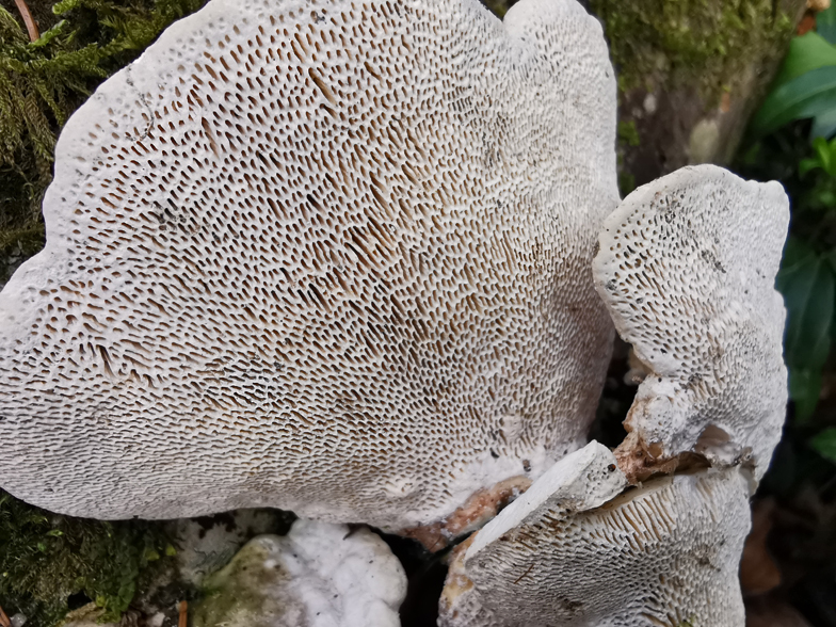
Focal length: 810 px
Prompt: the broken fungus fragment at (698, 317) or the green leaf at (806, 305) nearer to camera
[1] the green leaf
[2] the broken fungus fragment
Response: 2

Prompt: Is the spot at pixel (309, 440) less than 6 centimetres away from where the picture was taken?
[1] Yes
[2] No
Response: 2

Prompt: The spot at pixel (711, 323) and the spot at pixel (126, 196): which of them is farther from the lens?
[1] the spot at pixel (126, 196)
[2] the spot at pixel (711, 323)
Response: 2

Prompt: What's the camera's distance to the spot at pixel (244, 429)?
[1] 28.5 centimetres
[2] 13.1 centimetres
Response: 2

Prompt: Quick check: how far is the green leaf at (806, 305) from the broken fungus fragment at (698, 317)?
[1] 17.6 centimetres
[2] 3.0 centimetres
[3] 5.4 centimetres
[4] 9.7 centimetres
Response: 4

